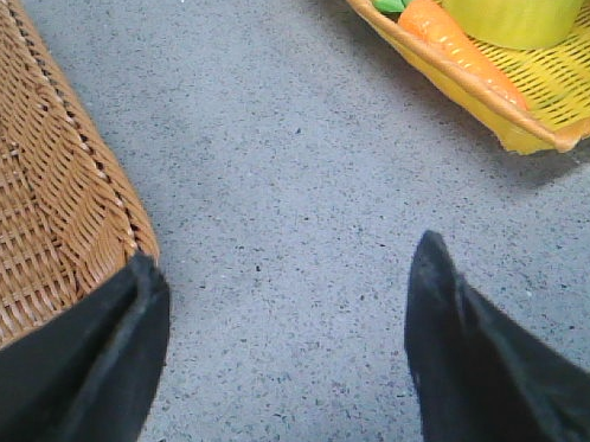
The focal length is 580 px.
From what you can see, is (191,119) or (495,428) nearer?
(495,428)

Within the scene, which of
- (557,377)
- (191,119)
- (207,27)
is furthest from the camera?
(207,27)

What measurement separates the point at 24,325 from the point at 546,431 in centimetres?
28.5

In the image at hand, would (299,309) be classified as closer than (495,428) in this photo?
No

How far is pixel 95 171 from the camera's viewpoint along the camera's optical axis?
291mm

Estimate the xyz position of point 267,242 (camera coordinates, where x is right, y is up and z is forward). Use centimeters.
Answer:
(-1.7, -1.3, 35.2)

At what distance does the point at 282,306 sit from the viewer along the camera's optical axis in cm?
32.7

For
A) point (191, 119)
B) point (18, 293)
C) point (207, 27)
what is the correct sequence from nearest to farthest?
point (18, 293), point (191, 119), point (207, 27)

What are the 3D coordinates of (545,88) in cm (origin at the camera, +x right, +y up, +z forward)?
(19.1, 10.1, 43.6)

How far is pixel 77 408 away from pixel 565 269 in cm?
32.9

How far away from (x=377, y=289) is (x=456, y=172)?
4.30 inches

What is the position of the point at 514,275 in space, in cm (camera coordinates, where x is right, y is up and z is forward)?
(12.8, -3.1, 34.4)

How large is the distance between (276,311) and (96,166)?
122mm

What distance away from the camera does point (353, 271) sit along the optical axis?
342 millimetres

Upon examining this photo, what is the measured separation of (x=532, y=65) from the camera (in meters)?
0.453

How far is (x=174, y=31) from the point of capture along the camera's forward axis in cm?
47.6

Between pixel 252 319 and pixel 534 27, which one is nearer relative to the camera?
pixel 252 319

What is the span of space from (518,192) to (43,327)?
350 millimetres

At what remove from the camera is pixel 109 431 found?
0.088 meters

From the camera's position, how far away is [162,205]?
0.364 metres

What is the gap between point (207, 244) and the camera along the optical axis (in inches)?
13.74

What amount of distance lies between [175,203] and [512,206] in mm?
215

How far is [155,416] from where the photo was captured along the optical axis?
290 mm
